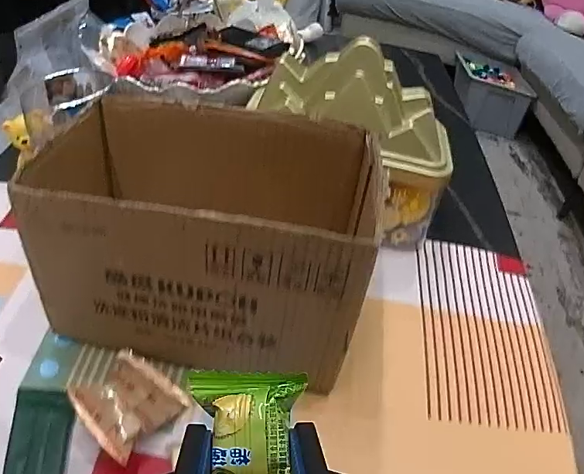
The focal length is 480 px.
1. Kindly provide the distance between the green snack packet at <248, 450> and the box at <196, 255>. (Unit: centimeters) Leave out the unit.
17.9
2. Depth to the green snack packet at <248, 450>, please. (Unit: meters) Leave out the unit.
0.103
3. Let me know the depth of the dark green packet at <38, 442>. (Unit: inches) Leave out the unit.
11.0
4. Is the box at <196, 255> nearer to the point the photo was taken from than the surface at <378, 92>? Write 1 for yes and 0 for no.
1
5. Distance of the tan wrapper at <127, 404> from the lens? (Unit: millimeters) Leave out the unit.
286
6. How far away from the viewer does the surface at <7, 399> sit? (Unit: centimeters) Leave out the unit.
31.0
